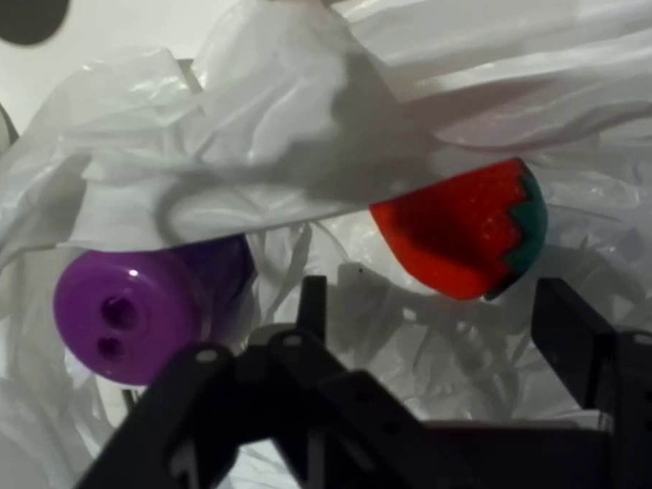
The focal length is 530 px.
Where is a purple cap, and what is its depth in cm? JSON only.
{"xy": [142, 302], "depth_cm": 15.0}
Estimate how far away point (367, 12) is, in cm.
16.3
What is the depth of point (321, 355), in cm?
11.6
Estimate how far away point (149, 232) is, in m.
0.14
